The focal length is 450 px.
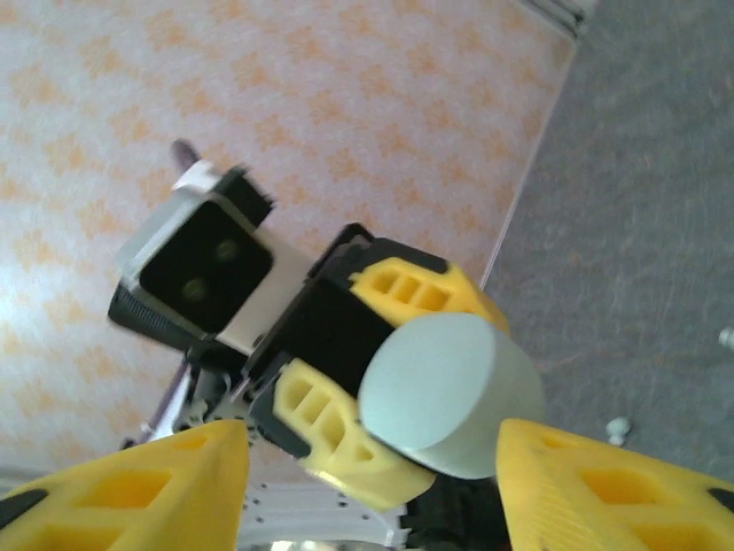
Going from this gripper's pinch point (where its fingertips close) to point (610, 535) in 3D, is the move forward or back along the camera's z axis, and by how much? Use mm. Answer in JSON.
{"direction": "back", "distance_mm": 39}

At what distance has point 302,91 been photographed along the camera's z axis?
0.70m

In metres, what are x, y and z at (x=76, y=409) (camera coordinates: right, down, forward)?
(-0.452, 0.210, 0.679)

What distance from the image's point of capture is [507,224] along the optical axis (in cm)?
75.0

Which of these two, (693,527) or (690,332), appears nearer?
(693,527)

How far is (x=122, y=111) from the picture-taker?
632 millimetres

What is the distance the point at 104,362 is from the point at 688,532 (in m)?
0.77

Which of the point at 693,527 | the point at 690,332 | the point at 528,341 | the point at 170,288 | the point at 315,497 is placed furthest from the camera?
the point at 528,341

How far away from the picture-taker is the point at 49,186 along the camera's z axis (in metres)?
0.62

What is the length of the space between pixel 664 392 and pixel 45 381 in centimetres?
80.1

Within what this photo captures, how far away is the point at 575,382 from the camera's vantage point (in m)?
0.52

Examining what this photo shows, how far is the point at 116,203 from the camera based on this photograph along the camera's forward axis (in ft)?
2.13

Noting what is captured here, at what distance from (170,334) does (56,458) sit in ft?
1.99

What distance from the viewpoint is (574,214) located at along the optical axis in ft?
2.01

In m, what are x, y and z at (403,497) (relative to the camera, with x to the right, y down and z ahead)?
(0.009, 0.064, 0.127)

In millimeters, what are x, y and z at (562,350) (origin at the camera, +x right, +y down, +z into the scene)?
(236, 97, 551)

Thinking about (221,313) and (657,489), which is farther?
(221,313)

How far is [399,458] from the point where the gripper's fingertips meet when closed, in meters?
0.03

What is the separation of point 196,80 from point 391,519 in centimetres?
63.5

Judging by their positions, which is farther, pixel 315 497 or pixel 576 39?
pixel 576 39

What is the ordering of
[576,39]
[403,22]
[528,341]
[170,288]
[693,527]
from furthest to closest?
[576,39]
[403,22]
[528,341]
[170,288]
[693,527]

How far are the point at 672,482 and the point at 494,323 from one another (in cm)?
7.6

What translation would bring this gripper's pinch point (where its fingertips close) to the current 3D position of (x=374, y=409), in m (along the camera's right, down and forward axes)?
(0.000, 0.003, 0.030)

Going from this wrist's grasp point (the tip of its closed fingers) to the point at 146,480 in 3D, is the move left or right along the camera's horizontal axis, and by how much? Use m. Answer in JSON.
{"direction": "left", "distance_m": 0.036}

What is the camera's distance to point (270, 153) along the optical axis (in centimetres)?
70.0

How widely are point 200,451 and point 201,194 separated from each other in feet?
0.33

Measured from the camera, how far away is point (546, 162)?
27.74 inches
